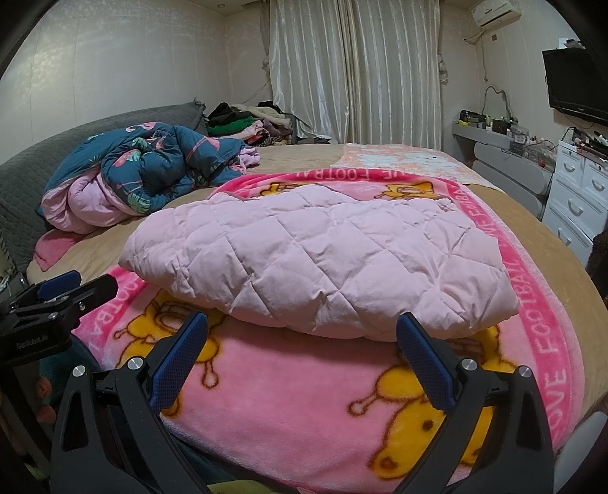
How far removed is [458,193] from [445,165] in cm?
56.8

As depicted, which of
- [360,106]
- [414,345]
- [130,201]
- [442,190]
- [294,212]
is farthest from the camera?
[360,106]

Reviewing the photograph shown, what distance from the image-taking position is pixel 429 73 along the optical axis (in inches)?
73.10

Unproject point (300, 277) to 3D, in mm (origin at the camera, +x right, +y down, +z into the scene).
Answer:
(-2, 29, 238)

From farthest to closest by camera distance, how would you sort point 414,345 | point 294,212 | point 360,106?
point 360,106 > point 294,212 > point 414,345

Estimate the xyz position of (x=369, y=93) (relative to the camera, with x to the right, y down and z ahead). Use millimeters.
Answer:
(786, -1834, 2218)

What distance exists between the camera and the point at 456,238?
26.6cm

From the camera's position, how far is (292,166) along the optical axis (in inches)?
44.94

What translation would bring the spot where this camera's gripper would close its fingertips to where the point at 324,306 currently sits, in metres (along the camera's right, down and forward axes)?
(0.021, 0.020, 0.097)

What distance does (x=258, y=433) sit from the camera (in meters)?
0.176

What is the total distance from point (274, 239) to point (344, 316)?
12.1cm

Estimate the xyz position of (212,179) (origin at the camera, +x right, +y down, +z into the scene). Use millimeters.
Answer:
(-415, -324, 994)

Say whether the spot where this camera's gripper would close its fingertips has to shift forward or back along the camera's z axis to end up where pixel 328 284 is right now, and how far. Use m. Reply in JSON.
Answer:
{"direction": "forward", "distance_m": 0.102}

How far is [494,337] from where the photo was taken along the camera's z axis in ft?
0.686

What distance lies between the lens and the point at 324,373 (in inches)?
8.89

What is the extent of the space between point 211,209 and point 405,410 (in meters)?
0.423

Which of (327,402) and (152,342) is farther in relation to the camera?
(152,342)

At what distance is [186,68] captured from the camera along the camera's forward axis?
1.741 meters

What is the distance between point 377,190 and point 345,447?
26.77 inches

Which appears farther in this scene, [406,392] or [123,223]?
[123,223]

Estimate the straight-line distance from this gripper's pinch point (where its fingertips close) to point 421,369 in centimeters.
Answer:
7.1

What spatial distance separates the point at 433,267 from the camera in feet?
0.786

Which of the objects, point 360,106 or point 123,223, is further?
point 360,106

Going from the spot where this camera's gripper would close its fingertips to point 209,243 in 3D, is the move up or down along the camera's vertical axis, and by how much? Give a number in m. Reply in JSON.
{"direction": "up", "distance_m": 0.044}

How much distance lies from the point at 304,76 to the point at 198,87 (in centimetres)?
128.3

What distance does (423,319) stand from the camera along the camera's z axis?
0.642ft

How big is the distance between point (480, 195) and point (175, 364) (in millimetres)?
919
